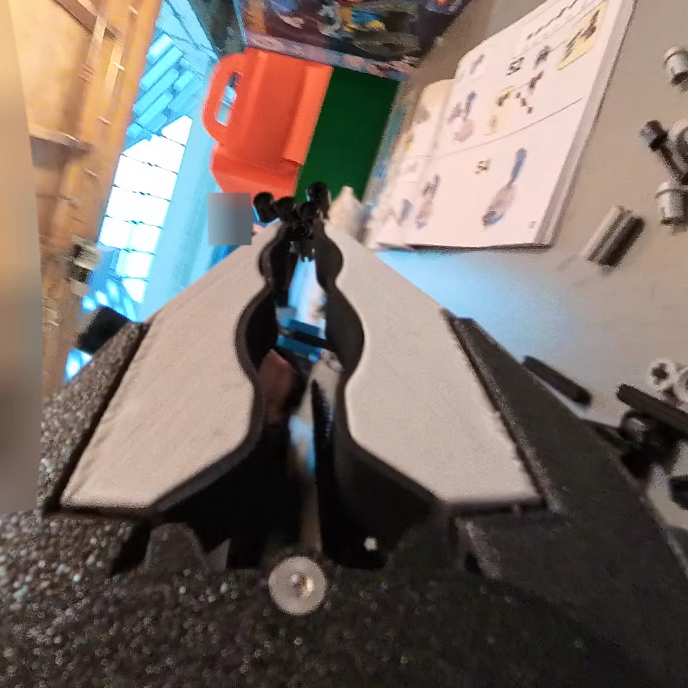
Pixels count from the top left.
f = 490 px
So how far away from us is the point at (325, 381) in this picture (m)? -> 0.438
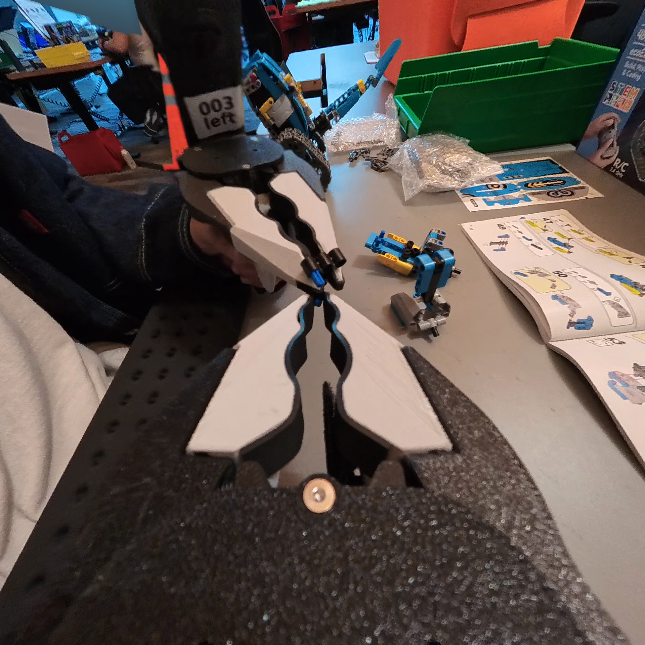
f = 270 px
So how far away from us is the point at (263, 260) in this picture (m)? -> 0.151
